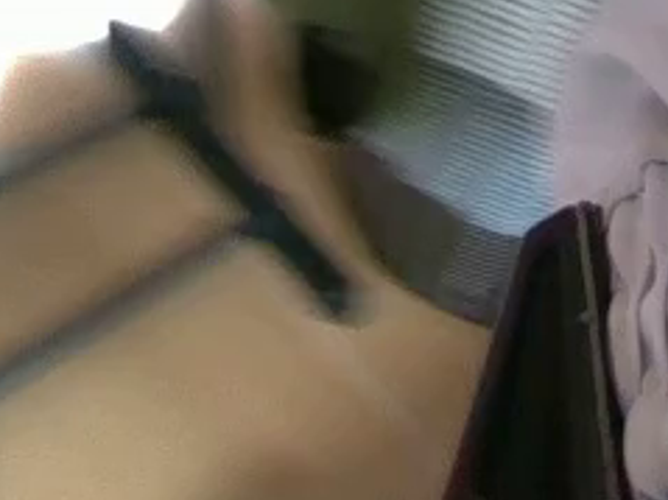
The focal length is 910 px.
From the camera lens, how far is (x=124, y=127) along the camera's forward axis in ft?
2.962

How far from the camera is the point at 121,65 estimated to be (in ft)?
3.037

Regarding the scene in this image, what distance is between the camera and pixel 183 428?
774 mm

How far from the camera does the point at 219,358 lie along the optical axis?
2.635 ft

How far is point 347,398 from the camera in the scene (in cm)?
79.1

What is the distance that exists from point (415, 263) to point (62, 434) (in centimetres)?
31.3

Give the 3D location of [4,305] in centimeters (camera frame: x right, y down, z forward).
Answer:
(-25.9, 4.6, 81.6)

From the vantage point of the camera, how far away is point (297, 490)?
0.754m

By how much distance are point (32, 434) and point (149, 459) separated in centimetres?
8.9

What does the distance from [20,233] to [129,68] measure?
18.7 centimetres

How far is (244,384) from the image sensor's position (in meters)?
0.794

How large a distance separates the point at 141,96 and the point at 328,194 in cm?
19.8

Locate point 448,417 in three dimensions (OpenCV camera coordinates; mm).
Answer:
(101, 146, 790)

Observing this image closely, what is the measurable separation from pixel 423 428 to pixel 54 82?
46.8cm

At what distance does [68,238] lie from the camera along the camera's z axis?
2.780 ft

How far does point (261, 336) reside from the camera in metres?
0.814

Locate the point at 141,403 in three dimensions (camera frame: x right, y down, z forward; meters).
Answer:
(-0.149, 0.124, 0.783)
